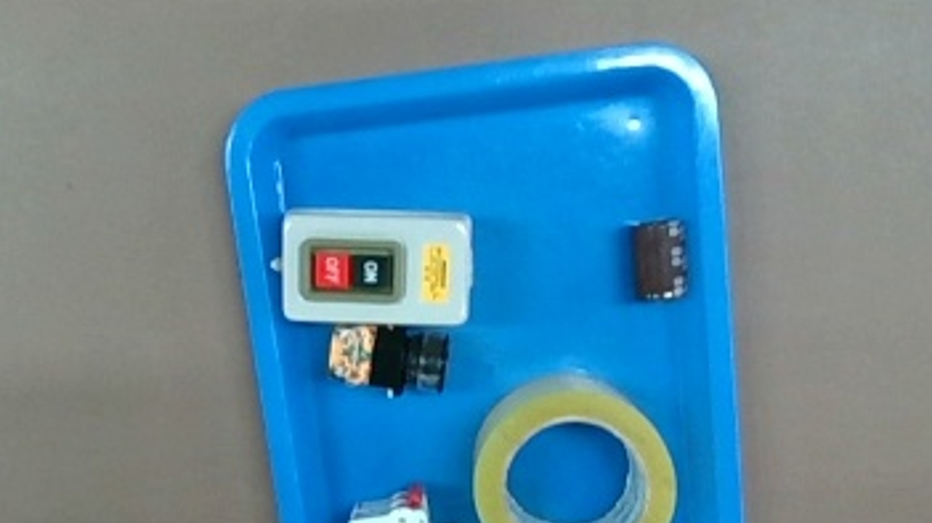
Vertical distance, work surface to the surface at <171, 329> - 0.000 m.
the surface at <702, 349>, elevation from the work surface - 0.024 m.
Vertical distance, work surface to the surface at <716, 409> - 0.027 m.
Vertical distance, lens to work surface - 0.593 m.
